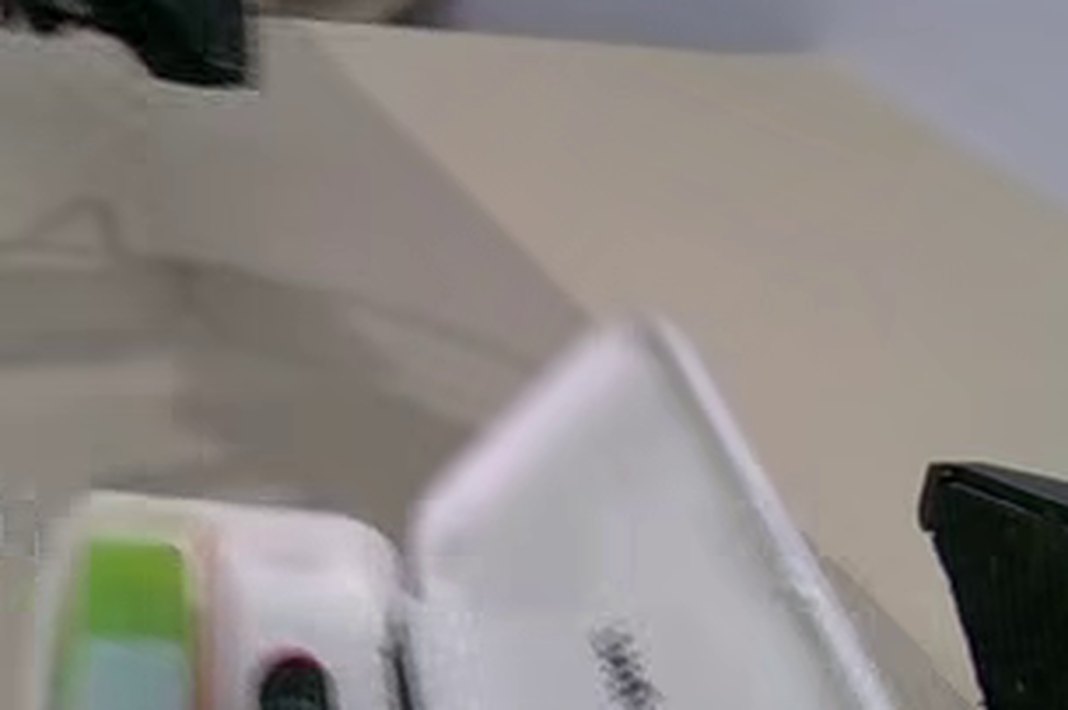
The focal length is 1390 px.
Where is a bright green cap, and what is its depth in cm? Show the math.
Position in the image: (134, 592)
Endpoints: (74, 587), (186, 593)
Size in pixels = √((186 − 74)² + (593 − 587)²) = 112 px
Real size ≈ 2.5 cm
Depth = focal length × real size ÷ size in pixels = 1390 × 2.5 ÷ 112 = 31.0 cm
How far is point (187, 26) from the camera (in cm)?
30.4
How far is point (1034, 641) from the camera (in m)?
0.09
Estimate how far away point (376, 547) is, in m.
0.35
